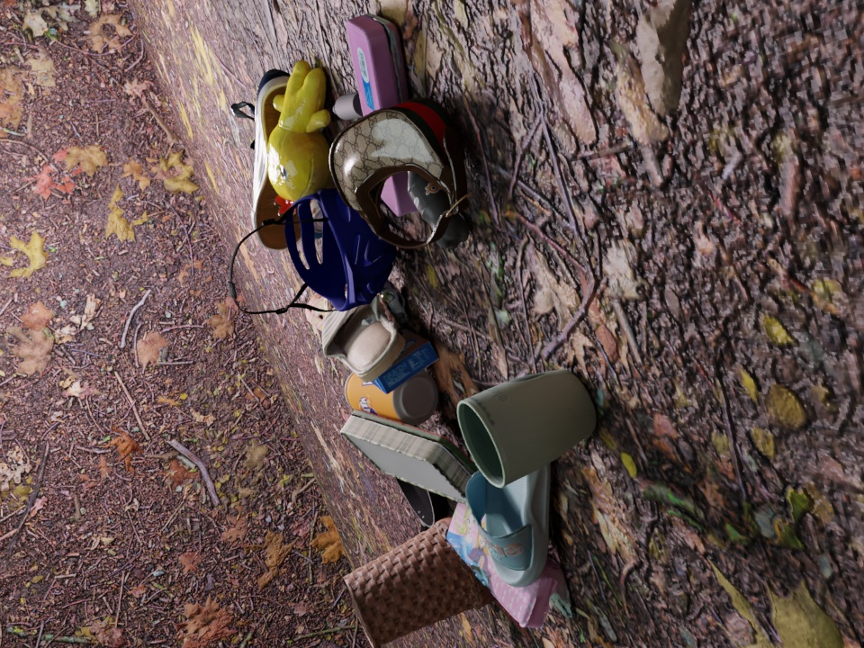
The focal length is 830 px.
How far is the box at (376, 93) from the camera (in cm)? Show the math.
Edge pixels: (368, 13), (405, 214)
Actual size parallel to the image plane ≈ 21.9 cm
Size in pixels = √((405 - 368)² + (214 - 13)²) = 204 px
Distance = focal length × actual size / size in pixels = 830 × 21.9 / 204 = 89.1 cm
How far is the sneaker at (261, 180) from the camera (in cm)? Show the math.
Edge pixels: (269, 70), (267, 247)
Actual size parallel to the image plane ≈ 27.7 cm
Size in pixels = √((269 - 267)² + (247 - 70)²) = 177 px
Distance = focal length × actual size / size in pixels = 830 × 27.7 / 177 = 129.9 cm
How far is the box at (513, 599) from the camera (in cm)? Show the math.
Edge pixels: (460, 503), (569, 616)
Actual size parallel to the image plane ≈ 20.4 cm
Size in pixels = √((569 - 460)² + (616 - 503)²) = 157 px
Distance = focal length × actual size / size in pixels = 830 × 20.4 / 157 = 107.8 cm
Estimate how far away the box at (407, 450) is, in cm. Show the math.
Edge pixels: (341, 428), (469, 476)
Actual size parallel to the image plane ≈ 19.0 cm
Size in pixels = √((469 - 341)² + (476 - 428)²) = 137 px
Distance = focal length × actual size / size in pixels = 830 × 19.0 / 137 = 115.1 cm
